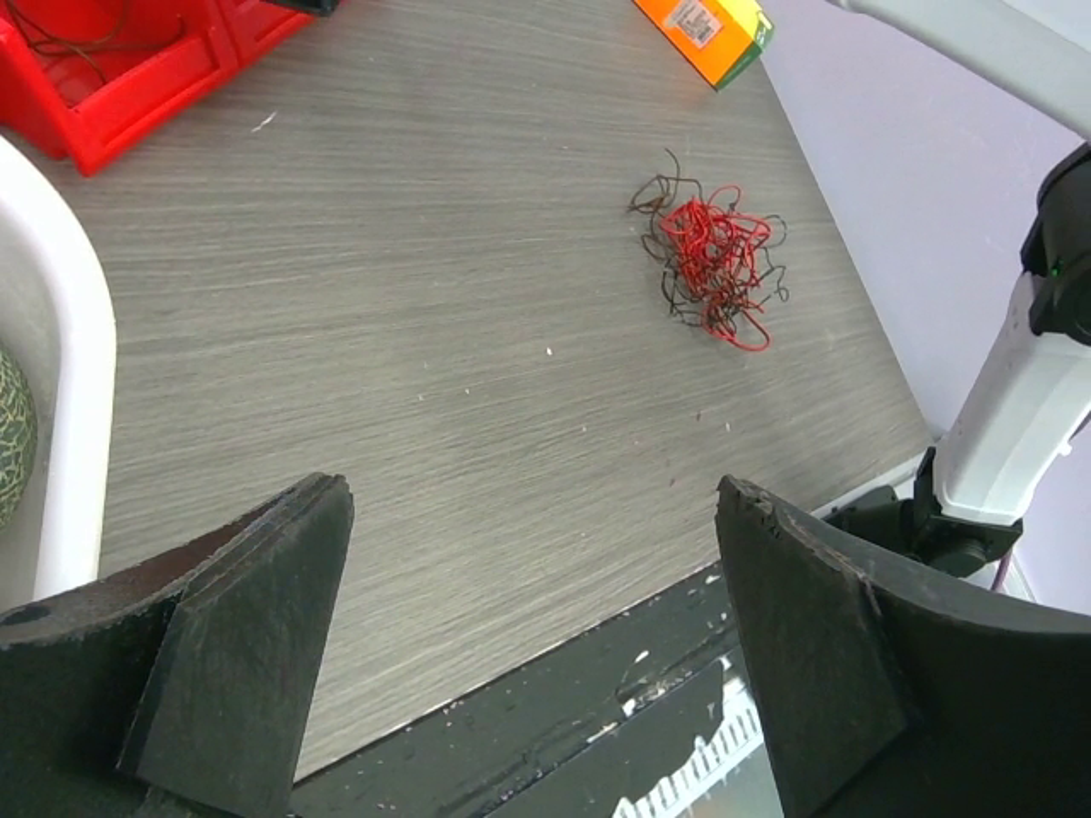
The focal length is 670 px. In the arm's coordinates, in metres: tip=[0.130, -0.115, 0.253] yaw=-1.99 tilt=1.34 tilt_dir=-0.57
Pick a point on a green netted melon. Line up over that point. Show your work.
Green netted melon: at (17, 404)
Where the gripper would land: (276, 615)
Offset right in the image ~ -0.115 m
Offset up in the image ~ 0.053 m
Image right, in the arm's axes = (cos(yaw), sin(yaw)) = (cos(-1.99), sin(-1.99)) = (-0.407, -0.913)
Image up, in the arm's axes = (-sin(yaw), cos(yaw)) = (0.913, -0.407)
Move = offset right * image right + offset up * image up = -0.115 * (-0.407, -0.913) + 0.053 * (0.913, -0.407) = (0.095, 0.083) m
New position = tip + move = (0.130, -0.115) + (0.095, 0.083) = (0.225, -0.032) m
Distance to move = sqrt(0.095**2 + 0.083**2) = 0.126 m
Lined up already (within 0.02 m)? 0.126 >= 0.02, so no
